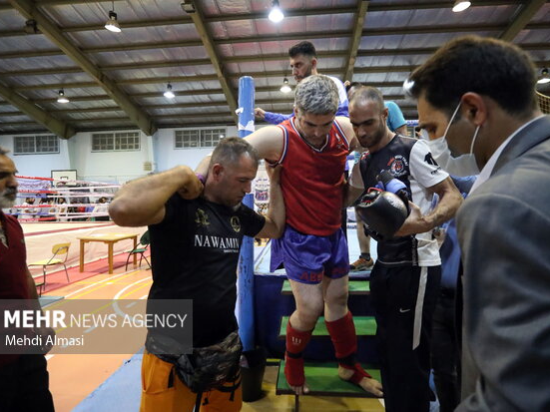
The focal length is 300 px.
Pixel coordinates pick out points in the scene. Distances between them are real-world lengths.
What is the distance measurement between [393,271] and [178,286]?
122cm

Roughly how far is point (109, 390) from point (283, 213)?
2.19 meters

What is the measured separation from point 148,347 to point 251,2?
394 inches

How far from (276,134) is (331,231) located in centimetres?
75

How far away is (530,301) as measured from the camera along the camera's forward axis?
52 cm

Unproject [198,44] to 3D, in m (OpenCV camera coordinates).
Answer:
(-2.67, -5.64, 10.62)

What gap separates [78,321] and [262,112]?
3899 mm

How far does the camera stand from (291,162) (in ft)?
6.45

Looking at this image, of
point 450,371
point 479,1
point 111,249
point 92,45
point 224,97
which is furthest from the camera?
point 224,97

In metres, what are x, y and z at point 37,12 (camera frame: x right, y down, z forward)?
(-7.23, -5.91, 9.38)

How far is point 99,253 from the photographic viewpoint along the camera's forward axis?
26.4ft

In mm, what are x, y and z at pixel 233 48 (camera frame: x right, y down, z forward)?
(-1509, -5714, 11005)

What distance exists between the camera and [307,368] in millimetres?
2572

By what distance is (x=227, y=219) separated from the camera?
1681 mm

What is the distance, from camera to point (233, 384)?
1.62 metres

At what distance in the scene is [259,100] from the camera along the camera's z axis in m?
13.9

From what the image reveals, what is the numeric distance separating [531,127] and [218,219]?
1.32 m

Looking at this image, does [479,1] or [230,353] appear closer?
[230,353]

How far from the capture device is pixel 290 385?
222cm

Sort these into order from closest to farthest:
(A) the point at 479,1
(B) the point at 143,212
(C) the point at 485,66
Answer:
(C) the point at 485,66, (B) the point at 143,212, (A) the point at 479,1

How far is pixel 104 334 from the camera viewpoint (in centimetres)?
387

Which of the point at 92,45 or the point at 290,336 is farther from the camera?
the point at 92,45

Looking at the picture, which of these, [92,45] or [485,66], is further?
[92,45]
